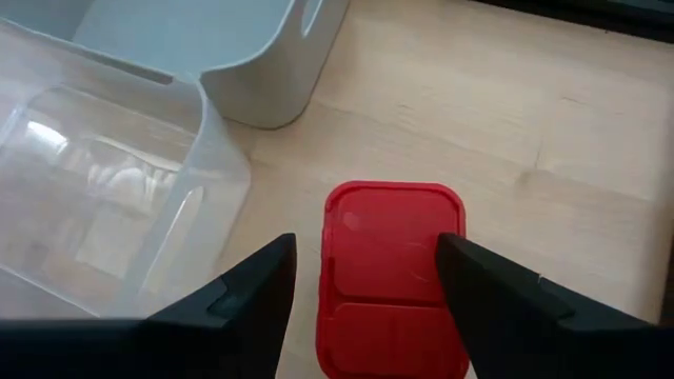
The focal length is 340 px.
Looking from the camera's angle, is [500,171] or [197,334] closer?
[197,334]

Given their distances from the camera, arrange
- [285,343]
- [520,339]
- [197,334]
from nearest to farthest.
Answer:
[197,334] < [520,339] < [285,343]

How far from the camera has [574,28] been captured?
0.671 ft

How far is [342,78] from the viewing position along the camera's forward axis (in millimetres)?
214

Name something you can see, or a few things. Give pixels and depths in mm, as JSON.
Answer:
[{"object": "red spice box", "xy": [392, 276], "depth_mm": 113}]

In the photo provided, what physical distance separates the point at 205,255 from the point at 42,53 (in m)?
0.194

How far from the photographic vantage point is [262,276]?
73mm

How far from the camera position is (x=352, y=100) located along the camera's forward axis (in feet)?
0.690

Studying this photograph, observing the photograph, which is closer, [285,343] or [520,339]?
[520,339]

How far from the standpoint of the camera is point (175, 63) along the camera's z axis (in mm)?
227

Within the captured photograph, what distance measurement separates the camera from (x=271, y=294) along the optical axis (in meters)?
0.075

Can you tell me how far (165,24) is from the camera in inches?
9.23

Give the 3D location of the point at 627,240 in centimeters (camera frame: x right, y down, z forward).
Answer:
(15.4, 2.6, 17.8)

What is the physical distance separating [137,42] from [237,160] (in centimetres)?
11.6

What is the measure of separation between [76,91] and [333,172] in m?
0.188

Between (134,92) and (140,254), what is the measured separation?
0.103 metres

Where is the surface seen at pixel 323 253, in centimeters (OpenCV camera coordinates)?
(-0.4, 2.1, 11.6)

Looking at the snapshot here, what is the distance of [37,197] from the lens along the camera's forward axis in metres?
0.218
